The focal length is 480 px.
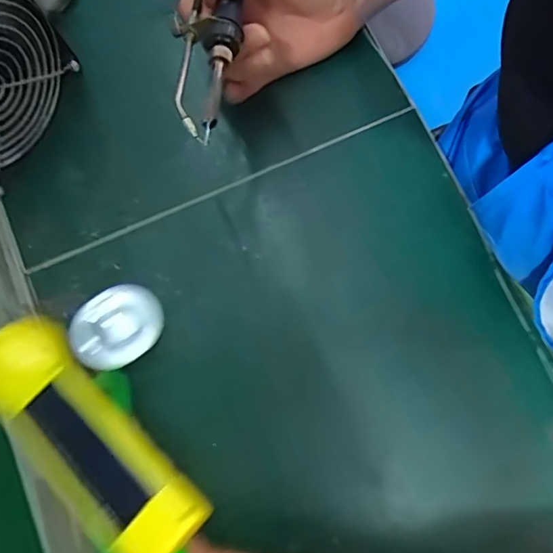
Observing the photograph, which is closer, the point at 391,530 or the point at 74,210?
the point at 391,530

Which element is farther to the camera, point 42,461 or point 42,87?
point 42,87

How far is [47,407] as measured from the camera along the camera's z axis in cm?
28.7

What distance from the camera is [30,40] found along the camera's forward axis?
304mm

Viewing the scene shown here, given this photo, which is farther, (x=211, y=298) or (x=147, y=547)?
(x=211, y=298)

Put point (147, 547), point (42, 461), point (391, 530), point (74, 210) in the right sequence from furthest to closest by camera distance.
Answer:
1. point (74, 210)
2. point (391, 530)
3. point (42, 461)
4. point (147, 547)

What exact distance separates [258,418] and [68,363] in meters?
0.121

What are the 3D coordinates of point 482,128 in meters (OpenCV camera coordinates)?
(0.173, -0.124, 0.380)

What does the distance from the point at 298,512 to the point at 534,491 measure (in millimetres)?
149

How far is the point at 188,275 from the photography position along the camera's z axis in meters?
0.334

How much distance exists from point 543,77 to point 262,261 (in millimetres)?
209

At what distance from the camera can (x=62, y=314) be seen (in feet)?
1.097

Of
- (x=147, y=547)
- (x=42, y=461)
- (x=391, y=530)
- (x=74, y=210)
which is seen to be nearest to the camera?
(x=147, y=547)

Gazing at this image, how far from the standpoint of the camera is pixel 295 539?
301 millimetres

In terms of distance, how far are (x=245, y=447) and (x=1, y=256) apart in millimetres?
207

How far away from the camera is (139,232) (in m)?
0.341

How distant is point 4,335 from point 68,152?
130mm

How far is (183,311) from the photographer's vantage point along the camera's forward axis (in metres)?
0.330

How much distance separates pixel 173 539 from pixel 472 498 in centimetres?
18.3

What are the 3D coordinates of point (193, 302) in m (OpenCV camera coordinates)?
(-0.055, 0.017, 0.332)

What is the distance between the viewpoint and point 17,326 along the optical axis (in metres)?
0.304

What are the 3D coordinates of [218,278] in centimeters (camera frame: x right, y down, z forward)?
(-3.8, 0.0, 33.4)

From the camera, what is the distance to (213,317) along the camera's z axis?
0.333 m
